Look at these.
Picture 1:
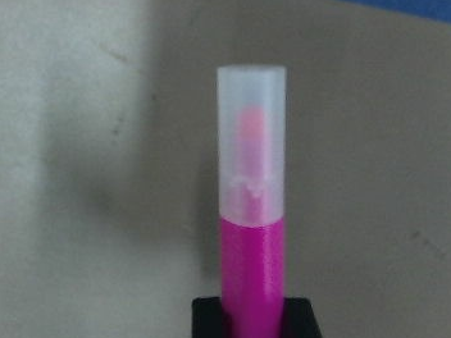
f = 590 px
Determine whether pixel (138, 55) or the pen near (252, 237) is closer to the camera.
The pen near (252, 237)

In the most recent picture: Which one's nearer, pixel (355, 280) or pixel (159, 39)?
Pixel (159, 39)

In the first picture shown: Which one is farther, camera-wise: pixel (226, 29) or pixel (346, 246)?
Pixel (346, 246)

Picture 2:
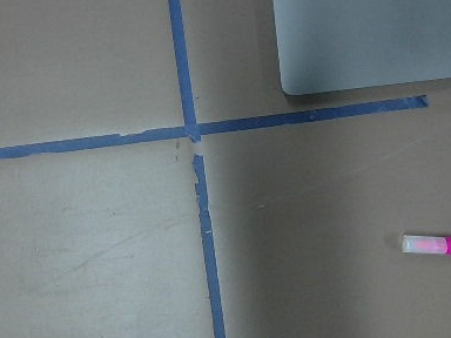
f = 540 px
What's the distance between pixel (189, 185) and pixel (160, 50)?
11.7 centimeters

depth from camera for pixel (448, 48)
45.3 centimeters

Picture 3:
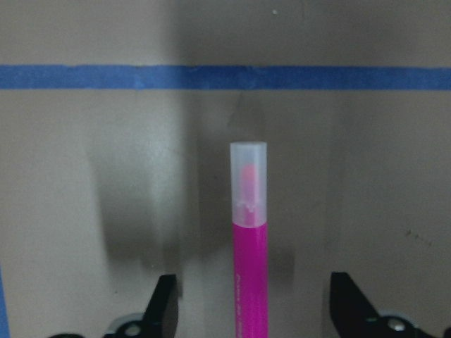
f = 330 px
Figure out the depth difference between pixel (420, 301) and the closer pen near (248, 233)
2.2 centimeters

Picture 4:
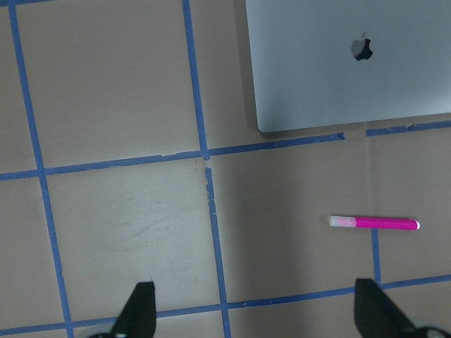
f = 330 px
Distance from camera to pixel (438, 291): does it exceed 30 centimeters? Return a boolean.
True

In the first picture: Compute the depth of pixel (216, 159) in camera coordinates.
18.1 centimeters

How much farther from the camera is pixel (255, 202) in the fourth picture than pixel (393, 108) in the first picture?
30.2 centimeters

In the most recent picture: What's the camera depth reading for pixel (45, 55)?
45.4 centimeters

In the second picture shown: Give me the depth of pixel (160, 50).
46.1 centimeters

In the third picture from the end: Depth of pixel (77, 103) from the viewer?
46.7 centimeters

